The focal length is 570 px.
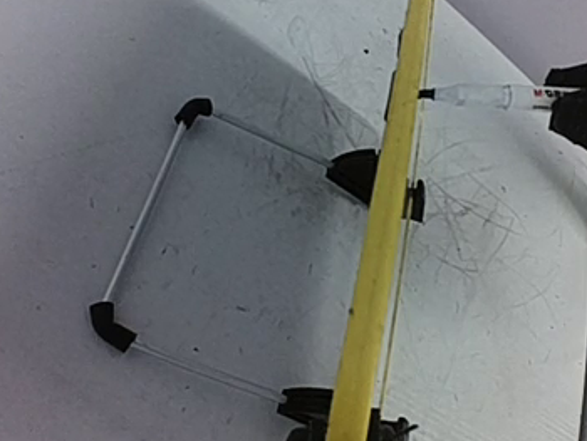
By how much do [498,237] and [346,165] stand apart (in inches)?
6.19

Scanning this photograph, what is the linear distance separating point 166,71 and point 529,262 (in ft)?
1.07

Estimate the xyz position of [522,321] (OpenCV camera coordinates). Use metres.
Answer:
(0.175, 0.081, 0.414)

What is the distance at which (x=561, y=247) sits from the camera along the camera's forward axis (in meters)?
0.49

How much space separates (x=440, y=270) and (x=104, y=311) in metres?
0.23

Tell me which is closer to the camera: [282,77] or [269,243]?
[269,243]

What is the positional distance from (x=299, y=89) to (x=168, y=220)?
15.7cm

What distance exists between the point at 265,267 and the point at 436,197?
0.561ft

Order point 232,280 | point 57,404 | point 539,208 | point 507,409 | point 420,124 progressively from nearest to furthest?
point 57,404
point 232,280
point 507,409
point 420,124
point 539,208

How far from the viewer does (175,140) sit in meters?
0.33

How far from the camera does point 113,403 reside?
244 mm

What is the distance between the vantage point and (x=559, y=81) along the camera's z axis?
0.20 metres

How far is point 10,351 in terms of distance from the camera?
22.9cm

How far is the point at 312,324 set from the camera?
1.044 feet

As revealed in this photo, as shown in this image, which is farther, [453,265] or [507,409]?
[453,265]

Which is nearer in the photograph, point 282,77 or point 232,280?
point 232,280

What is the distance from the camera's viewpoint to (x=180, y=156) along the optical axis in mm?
325

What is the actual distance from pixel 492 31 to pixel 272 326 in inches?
20.05

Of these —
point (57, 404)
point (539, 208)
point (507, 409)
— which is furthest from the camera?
point (539, 208)

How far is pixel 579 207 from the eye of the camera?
54.8cm

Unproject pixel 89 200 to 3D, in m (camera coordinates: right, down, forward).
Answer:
(-0.105, -0.009, 0.283)

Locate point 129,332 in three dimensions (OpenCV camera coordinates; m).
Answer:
(-0.077, 0.054, 0.260)

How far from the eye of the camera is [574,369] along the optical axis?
0.42 meters
